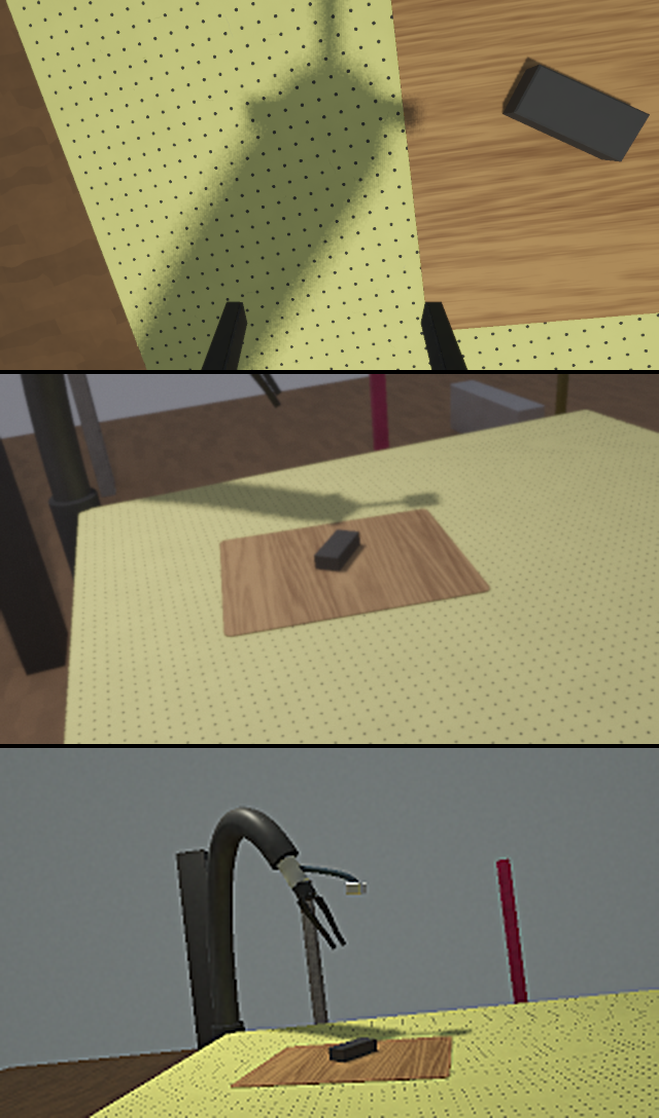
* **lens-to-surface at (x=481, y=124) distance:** 0.285 meters.
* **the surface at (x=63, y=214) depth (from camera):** 1.186 meters.
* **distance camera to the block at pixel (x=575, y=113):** 0.256 meters.
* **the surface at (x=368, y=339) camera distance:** 0.322 meters.
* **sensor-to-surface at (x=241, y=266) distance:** 0.322 meters.
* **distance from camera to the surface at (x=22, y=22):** 0.308 meters.
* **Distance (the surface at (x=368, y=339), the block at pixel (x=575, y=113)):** 0.245 meters.
